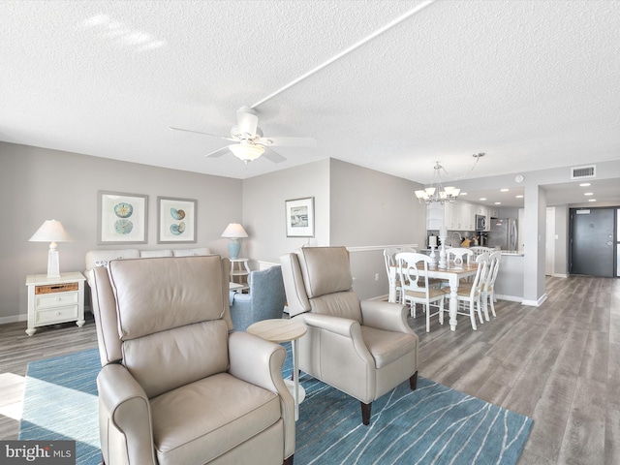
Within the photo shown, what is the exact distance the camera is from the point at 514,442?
5.81ft

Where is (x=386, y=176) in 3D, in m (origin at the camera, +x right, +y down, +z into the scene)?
(1.46, -1.07, 5.58)

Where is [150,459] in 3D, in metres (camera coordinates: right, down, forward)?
(-0.60, 0.86, 1.09)

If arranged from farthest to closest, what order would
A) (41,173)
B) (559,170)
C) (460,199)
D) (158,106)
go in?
(460,199) > (559,170) > (41,173) > (158,106)

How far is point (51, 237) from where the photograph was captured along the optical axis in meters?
3.69

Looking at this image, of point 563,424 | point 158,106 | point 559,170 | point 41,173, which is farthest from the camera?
point 559,170

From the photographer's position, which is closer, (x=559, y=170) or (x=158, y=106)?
(x=158, y=106)

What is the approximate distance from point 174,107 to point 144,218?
292 cm

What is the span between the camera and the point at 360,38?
1726 mm

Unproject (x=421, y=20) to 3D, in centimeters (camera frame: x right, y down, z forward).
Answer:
(61, -116, 159)

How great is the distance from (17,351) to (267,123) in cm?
354

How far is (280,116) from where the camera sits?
9.37ft

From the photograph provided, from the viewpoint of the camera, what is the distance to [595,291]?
6.27 m

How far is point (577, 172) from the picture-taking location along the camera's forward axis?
4598 mm

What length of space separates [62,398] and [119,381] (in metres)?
1.55

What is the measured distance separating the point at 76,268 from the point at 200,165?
2.43m

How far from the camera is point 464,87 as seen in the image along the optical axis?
229cm

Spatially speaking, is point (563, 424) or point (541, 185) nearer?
point (563, 424)

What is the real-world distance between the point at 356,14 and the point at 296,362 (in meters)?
2.18

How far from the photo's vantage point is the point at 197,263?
6.01 feet

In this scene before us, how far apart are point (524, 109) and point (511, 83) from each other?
2.02ft

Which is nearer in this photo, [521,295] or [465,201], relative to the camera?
[521,295]

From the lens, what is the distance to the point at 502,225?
30.5 feet
